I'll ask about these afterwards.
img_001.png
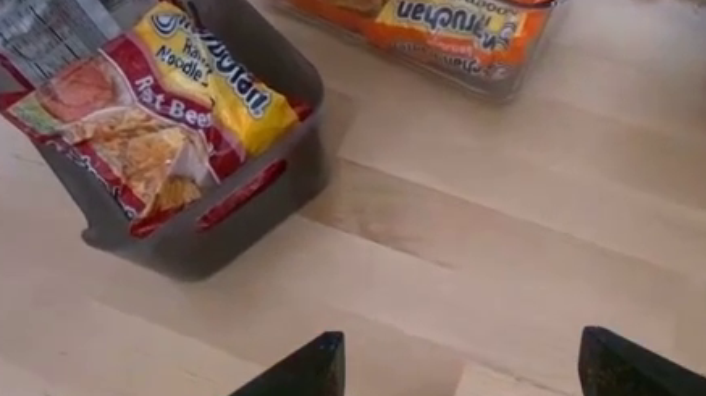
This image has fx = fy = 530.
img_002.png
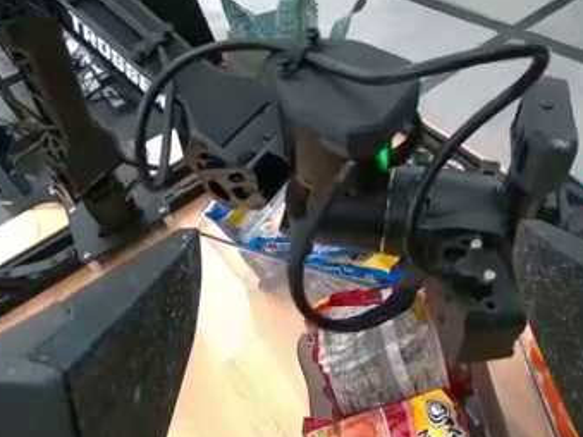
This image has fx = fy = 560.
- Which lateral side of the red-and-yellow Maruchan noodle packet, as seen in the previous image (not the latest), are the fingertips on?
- right
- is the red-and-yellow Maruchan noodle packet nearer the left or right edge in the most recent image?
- right
